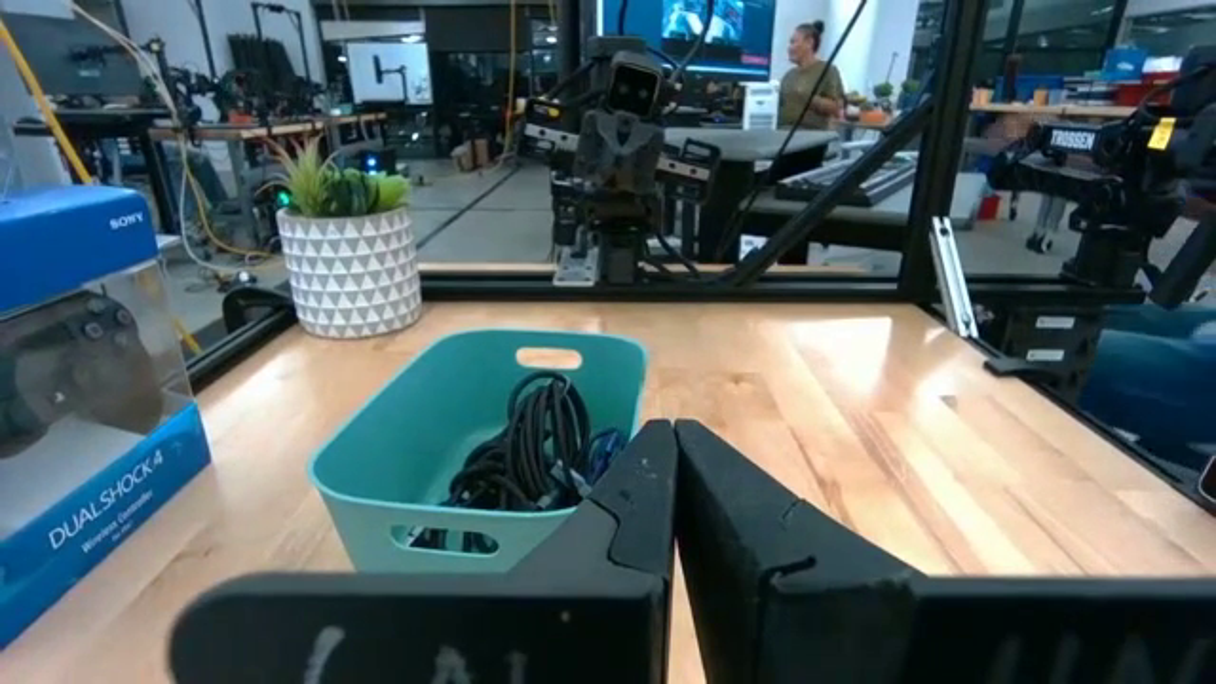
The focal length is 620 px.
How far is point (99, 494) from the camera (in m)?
0.336
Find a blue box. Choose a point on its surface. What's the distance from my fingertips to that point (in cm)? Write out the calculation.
Where the fingertips would meet: pixel (670, 456), depth: about 11.0 cm
Blue box: pixel (103, 439), depth: about 34.7 cm
Ahead = object depth - fingertip depth = 34.7 - 11.0 = 23.7 cm
Right of the fingertips: about -30.1 cm
Down from the fingertips: about 3.3 cm
Total distance = sqrt(ahead^2 + right^2 + down^2) = sqrt(23.7^2 + (-30.1)^2 + 3.3^2) = 38.5 cm
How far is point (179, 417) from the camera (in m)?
0.397
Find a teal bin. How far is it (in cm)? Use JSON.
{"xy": [382, 472], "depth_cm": 34.5}
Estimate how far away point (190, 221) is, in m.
4.419
